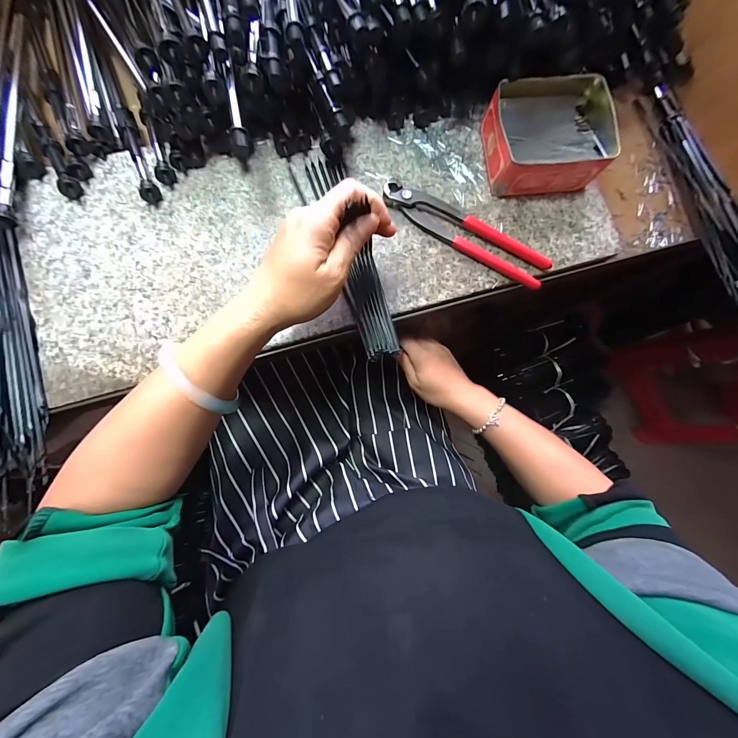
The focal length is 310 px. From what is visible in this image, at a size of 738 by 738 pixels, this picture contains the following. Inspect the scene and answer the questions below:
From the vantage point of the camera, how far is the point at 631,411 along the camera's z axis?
3.992 feet

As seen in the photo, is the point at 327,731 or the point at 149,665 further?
the point at 149,665

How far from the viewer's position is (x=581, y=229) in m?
0.35

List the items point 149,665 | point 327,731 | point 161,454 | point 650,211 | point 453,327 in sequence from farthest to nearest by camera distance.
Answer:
point 453,327 > point 650,211 > point 161,454 > point 149,665 > point 327,731

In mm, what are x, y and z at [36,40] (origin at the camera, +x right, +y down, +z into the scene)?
(-368, -364, 345)

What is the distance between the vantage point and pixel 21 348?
12.13 inches

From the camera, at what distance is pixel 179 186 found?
1.116 ft

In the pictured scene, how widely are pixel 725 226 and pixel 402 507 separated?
1.584 ft

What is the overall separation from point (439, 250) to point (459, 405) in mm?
181

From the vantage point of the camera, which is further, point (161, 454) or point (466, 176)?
point (466, 176)

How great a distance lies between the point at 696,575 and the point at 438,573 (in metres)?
0.19

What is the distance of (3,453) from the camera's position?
0.945 ft

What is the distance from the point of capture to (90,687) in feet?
0.49

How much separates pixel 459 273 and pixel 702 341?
115.7 cm

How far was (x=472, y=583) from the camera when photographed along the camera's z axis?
0.757ft

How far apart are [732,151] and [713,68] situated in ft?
0.34

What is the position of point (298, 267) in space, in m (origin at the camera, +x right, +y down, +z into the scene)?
(-0.047, -0.068, 0.208)

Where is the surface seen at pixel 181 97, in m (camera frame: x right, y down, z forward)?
(-0.168, -0.243, 0.279)

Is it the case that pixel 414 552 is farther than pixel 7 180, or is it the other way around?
pixel 7 180

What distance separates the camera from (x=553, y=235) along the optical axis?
1.160 ft

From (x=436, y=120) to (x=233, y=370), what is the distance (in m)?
0.37

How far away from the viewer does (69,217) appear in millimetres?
329

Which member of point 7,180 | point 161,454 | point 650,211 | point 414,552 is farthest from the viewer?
point 650,211
